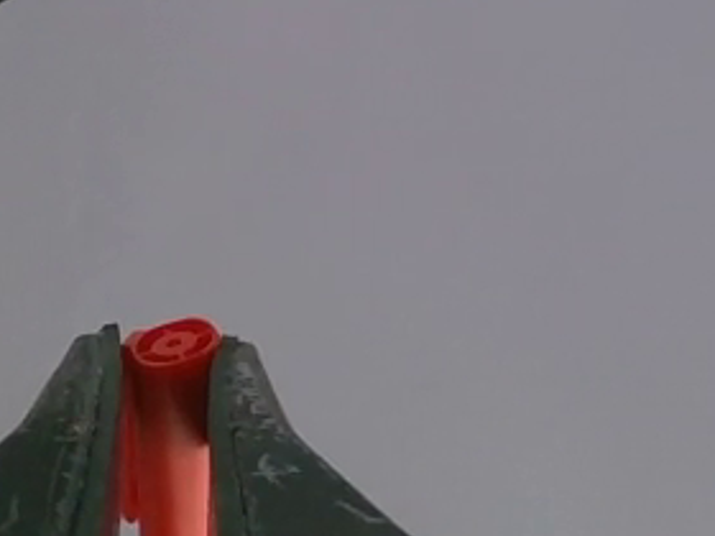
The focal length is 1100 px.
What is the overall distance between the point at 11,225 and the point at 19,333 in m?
0.074

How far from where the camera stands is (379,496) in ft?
2.386

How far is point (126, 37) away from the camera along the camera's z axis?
0.726 metres

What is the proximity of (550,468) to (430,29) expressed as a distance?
28.8 centimetres

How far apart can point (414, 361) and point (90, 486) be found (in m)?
0.645

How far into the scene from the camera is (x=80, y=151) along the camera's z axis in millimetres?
727

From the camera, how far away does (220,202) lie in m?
0.726

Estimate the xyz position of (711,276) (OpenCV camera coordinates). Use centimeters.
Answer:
(21.2, 0.4, 72.0)

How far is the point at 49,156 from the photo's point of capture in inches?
28.64

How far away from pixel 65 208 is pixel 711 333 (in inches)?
16.47

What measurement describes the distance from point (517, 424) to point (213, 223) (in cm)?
23.1

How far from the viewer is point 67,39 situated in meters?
0.726

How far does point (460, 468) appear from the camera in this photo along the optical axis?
72.6cm

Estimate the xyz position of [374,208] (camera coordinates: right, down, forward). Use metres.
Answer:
(0.008, -0.040, 0.724)

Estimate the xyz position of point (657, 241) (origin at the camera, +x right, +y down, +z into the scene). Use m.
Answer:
(0.181, -0.018, 0.720)

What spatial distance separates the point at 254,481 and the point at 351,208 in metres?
0.641

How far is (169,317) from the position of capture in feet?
2.324

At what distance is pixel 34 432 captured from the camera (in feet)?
0.308
